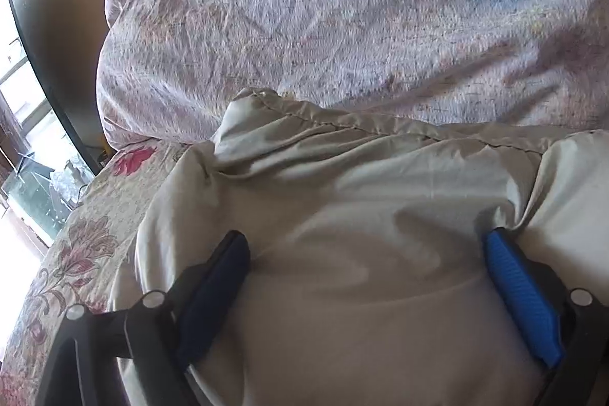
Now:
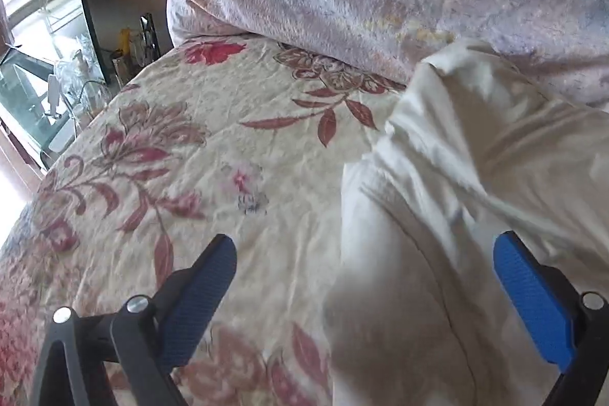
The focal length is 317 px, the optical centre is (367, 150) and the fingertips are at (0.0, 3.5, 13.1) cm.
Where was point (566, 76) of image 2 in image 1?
[456, 92]
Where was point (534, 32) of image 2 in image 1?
[392, 51]
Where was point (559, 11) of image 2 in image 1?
[425, 8]
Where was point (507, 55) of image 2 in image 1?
[357, 96]
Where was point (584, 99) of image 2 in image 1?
[487, 117]
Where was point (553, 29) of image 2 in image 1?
[420, 36]
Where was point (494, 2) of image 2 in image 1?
[338, 33]
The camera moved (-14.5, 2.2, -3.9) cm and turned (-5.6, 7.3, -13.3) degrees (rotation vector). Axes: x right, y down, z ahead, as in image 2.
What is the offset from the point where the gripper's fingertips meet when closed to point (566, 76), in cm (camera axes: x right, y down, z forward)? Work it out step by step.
In image 1: (456, 92)
Lens distortion: too large to triangulate
Estimated depth ≈ 24.9 cm
Right of the camera ≈ 18.7 cm
Down from the camera ≈ -6.9 cm
From the fingertips = (right, down, depth) − fingertips = (18.7, -6.9, 24.9) − (0.0, 3.5, 13.1) = (18.7, -10.4, 11.8) cm
Would closing now pinch that exact spot? no
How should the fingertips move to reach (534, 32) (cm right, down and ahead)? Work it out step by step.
In image 1: (392, 51)
Lens distortion: too large to triangulate
Estimated depth ≈ 24.5 cm
Right of the camera ≈ 15.2 cm
Down from the camera ≈ -10.8 cm
From the fingertips = (right, down, depth) − fingertips = (15.2, -10.8, 24.5) − (0.0, 3.5, 13.1) = (15.2, -14.3, 11.4) cm
Would closing now pinch that exact spot? no
